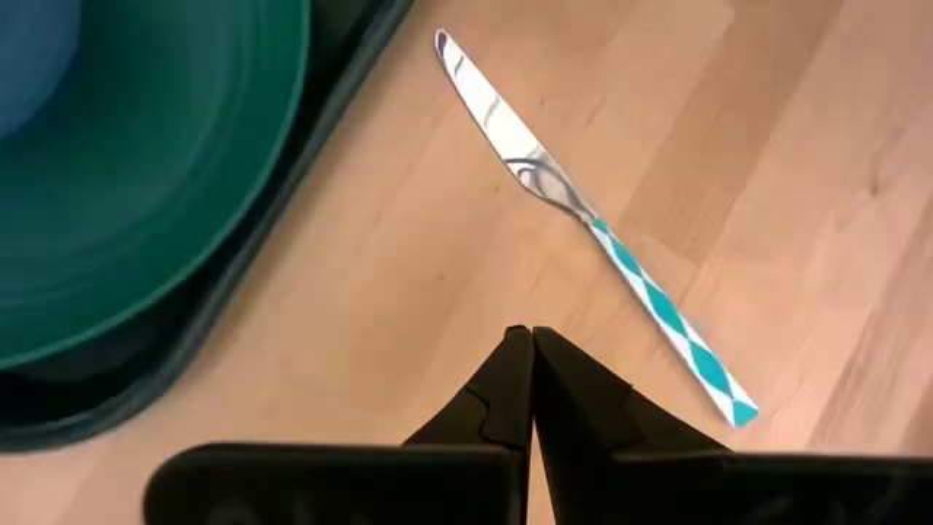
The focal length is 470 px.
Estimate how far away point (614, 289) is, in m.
0.236
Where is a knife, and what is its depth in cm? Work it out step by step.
Pixel: (591, 219)
Edge pixels: (436, 51), (748, 422)
Size in the image = sqrt((748 - 436)^2 + (422 - 51)^2) = 485 px
Physical size: about 23.4 cm
Depth = focal length * physical size / size in the image = 470 * 23.4 / 485 = 22.7 cm
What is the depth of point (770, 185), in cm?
23.4
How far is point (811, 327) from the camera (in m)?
0.237
